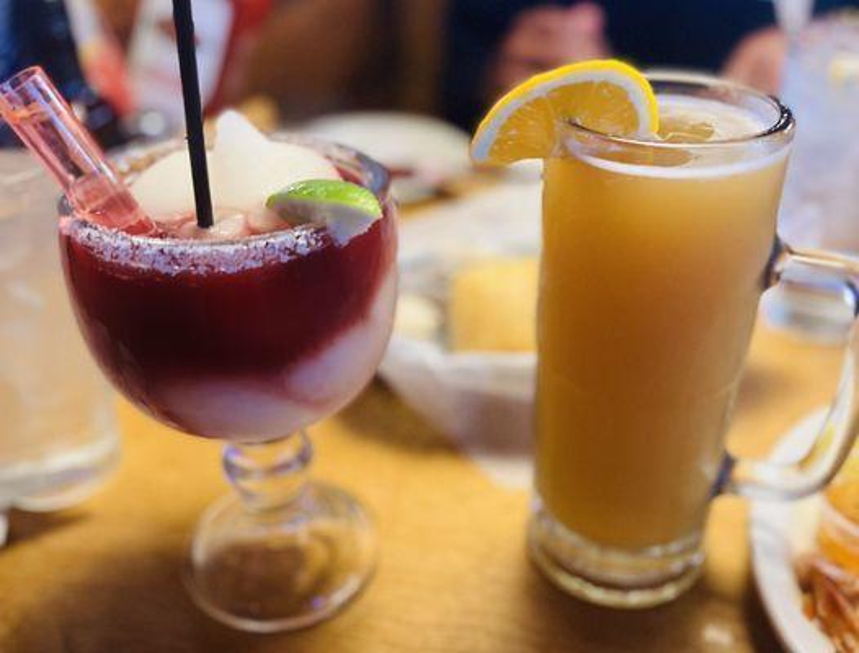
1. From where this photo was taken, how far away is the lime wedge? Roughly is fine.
I'd estimate 0.44 metres.
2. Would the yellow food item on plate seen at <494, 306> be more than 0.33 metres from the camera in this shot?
yes
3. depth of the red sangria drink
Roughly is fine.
Somewhere near 0.45 metres.
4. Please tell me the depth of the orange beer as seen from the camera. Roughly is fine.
It's roughly 0.47 metres from the lens.
